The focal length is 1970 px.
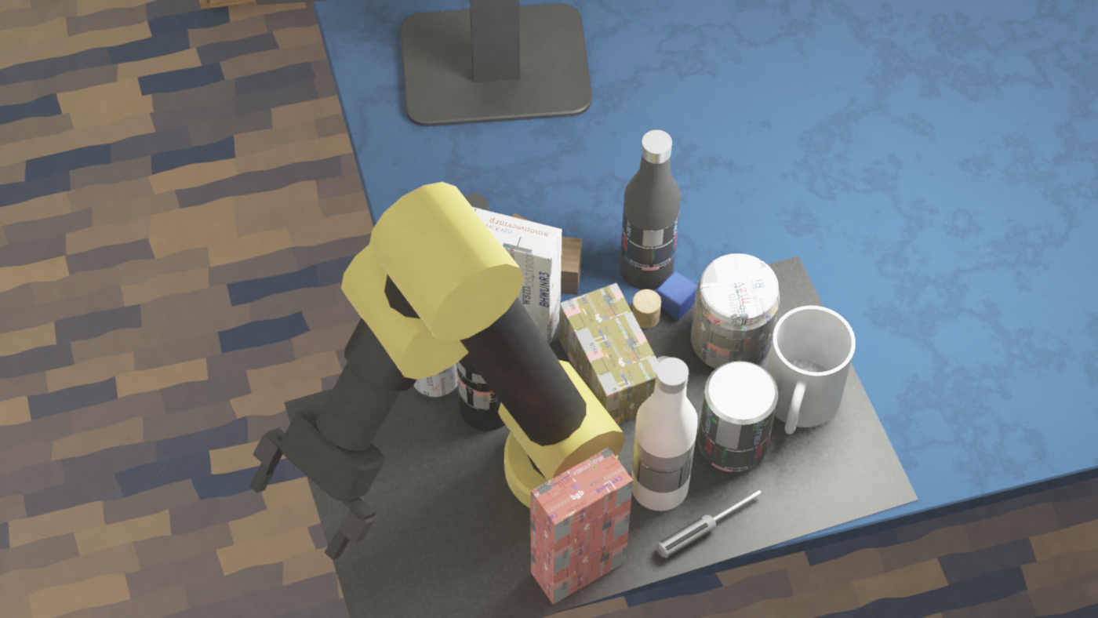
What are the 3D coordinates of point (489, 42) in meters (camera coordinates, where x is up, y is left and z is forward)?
(0.307, 0.069, 2.275)

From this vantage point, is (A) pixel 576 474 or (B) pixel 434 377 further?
(B) pixel 434 377

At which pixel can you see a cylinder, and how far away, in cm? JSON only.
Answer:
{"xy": [646, 308], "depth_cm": 213.5}

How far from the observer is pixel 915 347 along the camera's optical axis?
2.150 m

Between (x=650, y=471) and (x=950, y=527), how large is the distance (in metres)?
1.006

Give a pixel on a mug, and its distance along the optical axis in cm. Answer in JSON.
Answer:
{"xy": [810, 351], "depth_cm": 211.7}

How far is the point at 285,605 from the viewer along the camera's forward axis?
277.6 cm

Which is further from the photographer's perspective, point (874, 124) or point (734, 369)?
point (874, 124)

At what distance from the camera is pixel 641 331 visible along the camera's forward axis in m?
2.071

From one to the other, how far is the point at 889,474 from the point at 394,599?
53.1 cm

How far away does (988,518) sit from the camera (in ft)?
9.365

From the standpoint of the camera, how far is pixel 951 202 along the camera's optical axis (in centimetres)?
225.4

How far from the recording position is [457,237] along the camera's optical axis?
158.4 centimetres

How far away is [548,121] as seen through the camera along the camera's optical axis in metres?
2.315

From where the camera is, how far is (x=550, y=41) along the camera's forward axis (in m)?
2.368

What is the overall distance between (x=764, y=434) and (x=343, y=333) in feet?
3.749

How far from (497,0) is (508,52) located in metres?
0.091

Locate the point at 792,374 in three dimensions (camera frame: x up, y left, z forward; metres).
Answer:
(-0.067, -0.249, 2.016)
